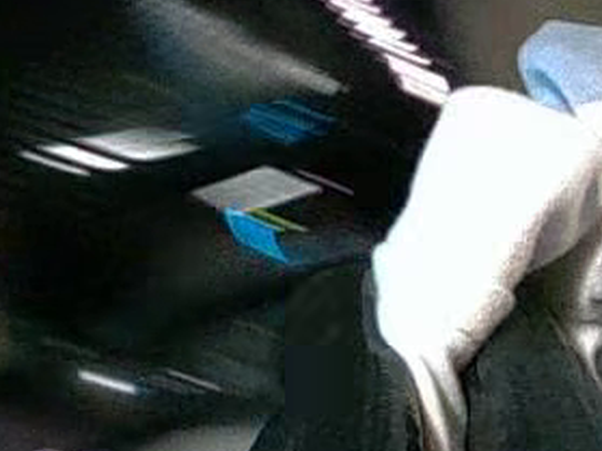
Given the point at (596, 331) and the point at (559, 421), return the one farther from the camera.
the point at (596, 331)
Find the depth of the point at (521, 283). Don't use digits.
eight centimetres
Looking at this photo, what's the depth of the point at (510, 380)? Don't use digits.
seven centimetres
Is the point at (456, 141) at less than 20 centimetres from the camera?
yes
